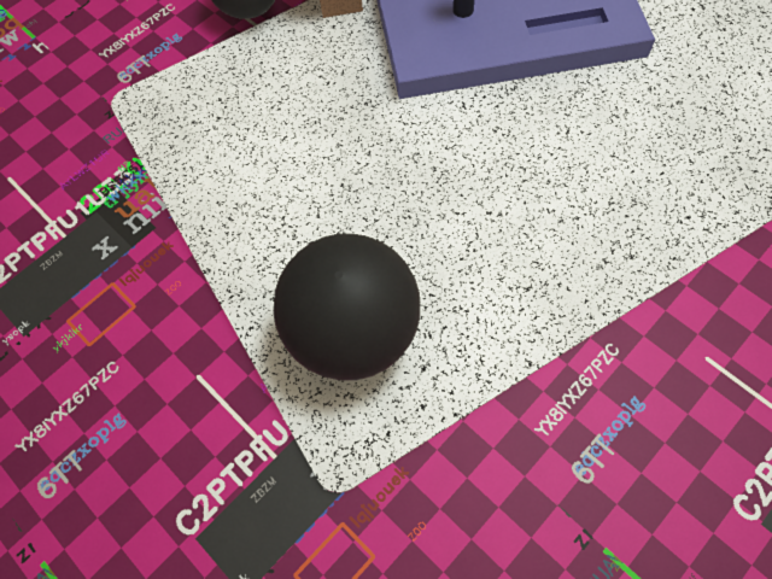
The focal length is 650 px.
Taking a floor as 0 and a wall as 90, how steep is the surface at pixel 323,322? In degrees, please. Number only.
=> 36
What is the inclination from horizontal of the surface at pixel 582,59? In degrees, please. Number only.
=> 90
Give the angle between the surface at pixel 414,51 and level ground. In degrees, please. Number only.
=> 0
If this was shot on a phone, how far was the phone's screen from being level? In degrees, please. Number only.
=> 25
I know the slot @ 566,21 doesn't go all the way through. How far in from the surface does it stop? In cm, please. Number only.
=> 0.6
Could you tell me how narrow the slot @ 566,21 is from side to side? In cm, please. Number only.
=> 1.1
